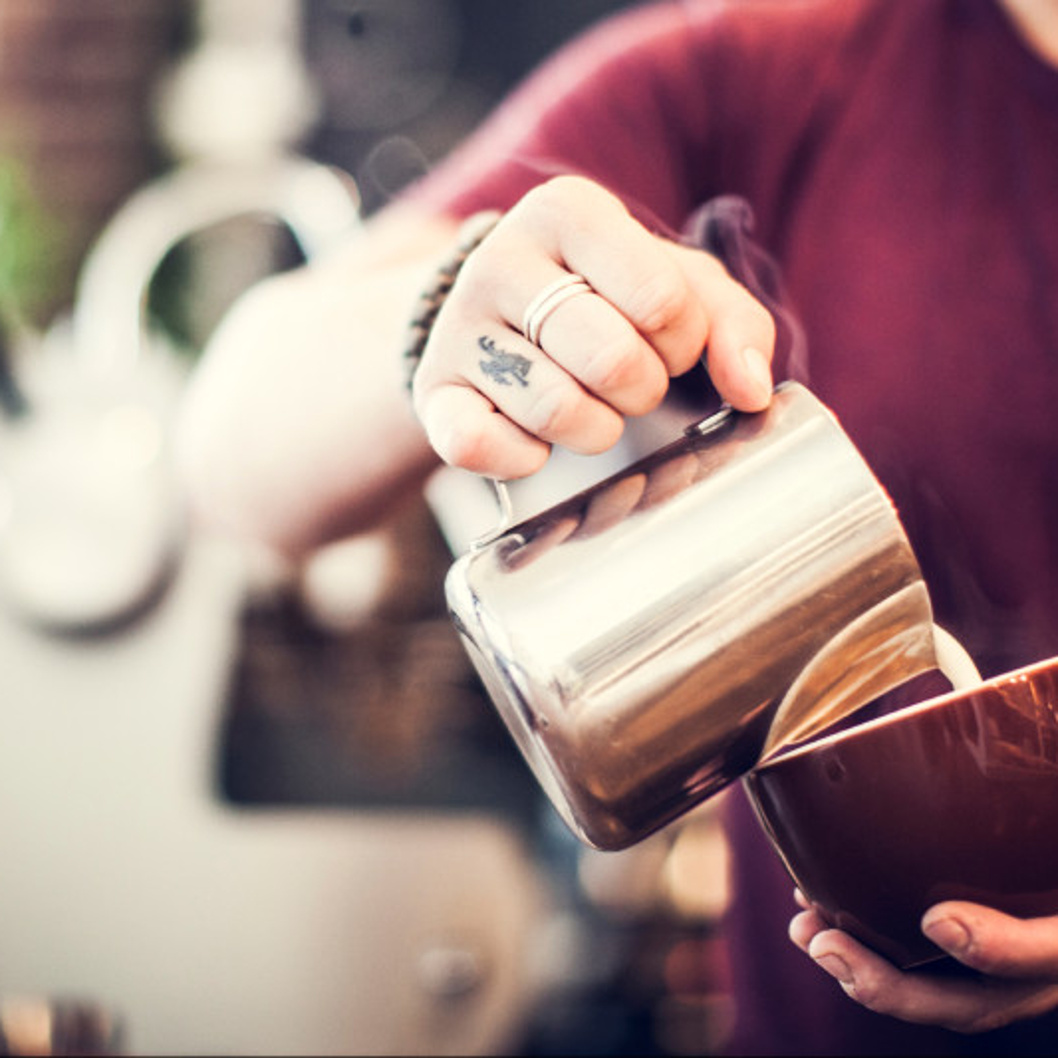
<question>Is the beaded bracelet seen at (441, 290) or the brown ceramic cup seen at (951, 806) the nearer one? Reply in plain English.</question>
<answer>The brown ceramic cup is closer.</answer>
<question>open gripper how much for the stainless steel milk pitcher seen at (691, 614)? Reply in plain English.</question>
<answer>That'd be about 0.081 meters.</answer>
<question>How much distance separates the camera from the stainless steel milk pitcher seen at (691, 614)? Reply in plain English.</question>
<answer>It's 0.378 meters away.</answer>
